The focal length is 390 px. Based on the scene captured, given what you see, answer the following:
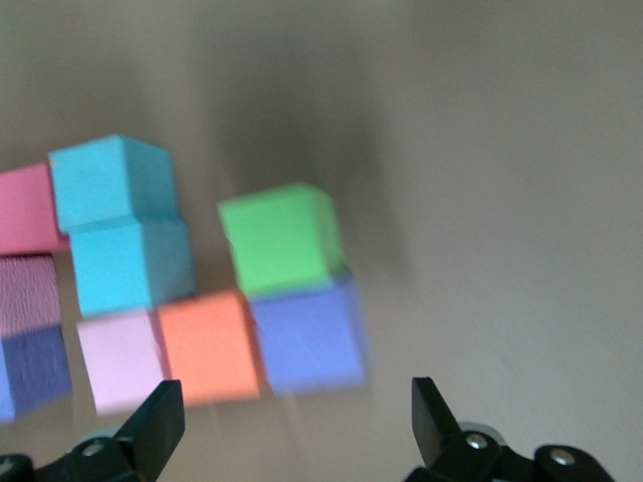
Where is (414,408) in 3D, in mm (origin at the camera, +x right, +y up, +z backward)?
(34, -61, -143)

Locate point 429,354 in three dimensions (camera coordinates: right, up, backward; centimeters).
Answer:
(7.6, -8.1, -28.0)

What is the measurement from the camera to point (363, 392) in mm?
290

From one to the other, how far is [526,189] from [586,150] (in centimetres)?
4.5

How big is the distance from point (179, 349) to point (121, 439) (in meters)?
0.147

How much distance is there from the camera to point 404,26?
282mm

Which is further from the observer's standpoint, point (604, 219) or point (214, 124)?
point (214, 124)

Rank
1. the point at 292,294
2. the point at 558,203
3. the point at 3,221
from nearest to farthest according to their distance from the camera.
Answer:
the point at 292,294 < the point at 558,203 < the point at 3,221

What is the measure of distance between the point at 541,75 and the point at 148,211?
0.952ft

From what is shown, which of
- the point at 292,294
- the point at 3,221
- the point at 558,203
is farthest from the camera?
the point at 3,221

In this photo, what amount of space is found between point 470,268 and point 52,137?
14.75 inches

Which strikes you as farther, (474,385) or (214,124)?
(214,124)

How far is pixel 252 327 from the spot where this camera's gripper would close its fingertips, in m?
0.092

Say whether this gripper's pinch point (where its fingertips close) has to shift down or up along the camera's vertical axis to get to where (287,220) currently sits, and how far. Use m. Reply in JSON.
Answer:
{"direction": "up", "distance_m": 0.073}

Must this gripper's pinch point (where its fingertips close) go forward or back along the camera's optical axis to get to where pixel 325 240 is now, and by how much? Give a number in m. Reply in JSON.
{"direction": "forward", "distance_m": 0.080}

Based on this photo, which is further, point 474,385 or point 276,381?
point 474,385

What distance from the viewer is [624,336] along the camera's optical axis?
0.254 metres

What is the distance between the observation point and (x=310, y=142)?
0.297 meters

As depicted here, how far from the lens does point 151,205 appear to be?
28.5 centimetres

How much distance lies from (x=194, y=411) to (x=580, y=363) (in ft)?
0.956

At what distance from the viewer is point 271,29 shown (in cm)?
30.4

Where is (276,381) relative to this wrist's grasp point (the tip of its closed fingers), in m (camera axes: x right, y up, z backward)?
(-0.018, -0.026, -0.075)

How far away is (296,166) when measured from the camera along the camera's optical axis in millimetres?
300

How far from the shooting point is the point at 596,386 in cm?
25.7

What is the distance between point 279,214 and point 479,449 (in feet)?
0.561

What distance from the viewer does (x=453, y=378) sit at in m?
0.276

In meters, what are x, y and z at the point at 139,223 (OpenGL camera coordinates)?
(-0.125, 0.013, -0.263)
